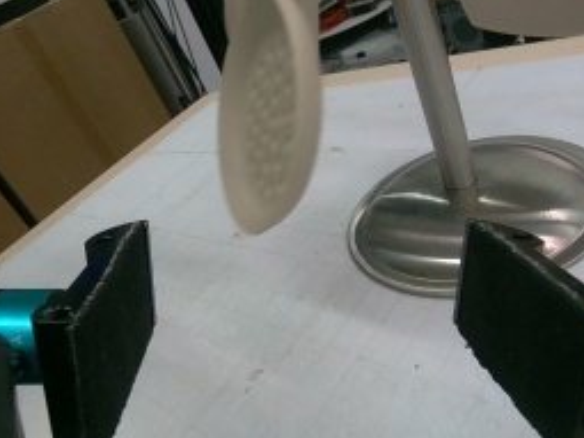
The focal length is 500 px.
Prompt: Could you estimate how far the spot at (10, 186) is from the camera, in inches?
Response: 69.6 inches

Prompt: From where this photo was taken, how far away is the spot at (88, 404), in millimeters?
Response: 70 millimeters

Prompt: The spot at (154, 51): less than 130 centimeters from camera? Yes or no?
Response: no

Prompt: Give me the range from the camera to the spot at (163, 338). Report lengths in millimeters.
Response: 316 millimeters

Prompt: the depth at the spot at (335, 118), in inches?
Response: 19.3 inches

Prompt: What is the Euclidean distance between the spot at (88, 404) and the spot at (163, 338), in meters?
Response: 0.257 meters

